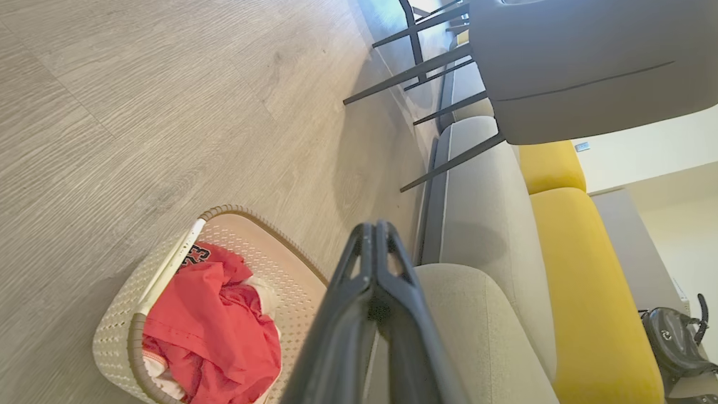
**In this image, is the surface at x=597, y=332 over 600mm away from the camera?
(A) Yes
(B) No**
A

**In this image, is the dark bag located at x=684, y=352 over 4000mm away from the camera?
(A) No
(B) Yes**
A

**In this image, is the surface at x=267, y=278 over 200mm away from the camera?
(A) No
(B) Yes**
B

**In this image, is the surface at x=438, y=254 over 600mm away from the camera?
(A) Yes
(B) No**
A

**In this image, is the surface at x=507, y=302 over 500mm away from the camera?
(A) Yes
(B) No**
A

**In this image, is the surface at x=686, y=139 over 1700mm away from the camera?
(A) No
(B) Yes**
B

